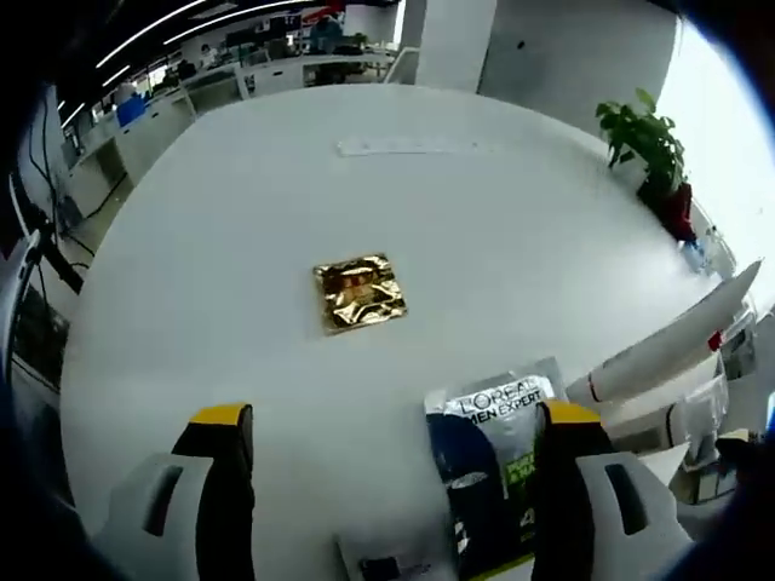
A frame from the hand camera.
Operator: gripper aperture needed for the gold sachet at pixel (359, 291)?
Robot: Roughly 6.1 cm
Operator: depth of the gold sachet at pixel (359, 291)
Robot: Roughly 19.8 cm
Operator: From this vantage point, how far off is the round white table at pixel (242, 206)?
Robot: Roughly 24.9 cm
